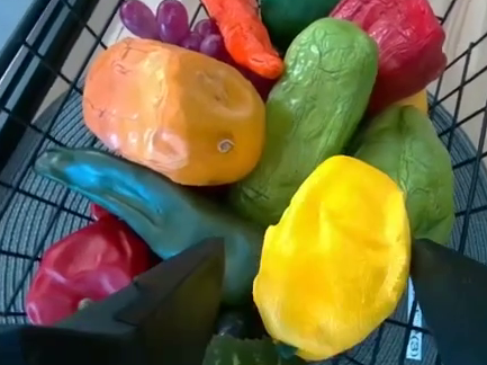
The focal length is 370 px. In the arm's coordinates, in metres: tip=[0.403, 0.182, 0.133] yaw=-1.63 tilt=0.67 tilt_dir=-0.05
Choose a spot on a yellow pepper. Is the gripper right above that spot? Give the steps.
Yellow pepper: pixel (334, 256)
Spot straight below the gripper: (325, 254)
Error right in the image ≈ 0.003 m
Error up in the image ≈ -0.001 m
Image right, in the arm's axes = (cos(yaw), sin(yaw)) = (cos(-1.63), sin(-1.63)) = (-0.059, -0.998)
Image up, in the arm's axes = (-sin(yaw), cos(yaw)) = (0.998, -0.059)
Move = error right × image right + error up × image up = 0.003 × (-0.059, -0.998) + (-0.001) × (0.998, -0.059) = (-0.001, -0.003) m
New position = tip + move = (0.403, 0.182) + (-0.001, -0.003) = (0.402, 0.179) m
Length of the move = √((-0.001)² + (-0.003)²) = 0.003 m
Lined up (within 0.02 m)? 0.003 < 0.02, so yes
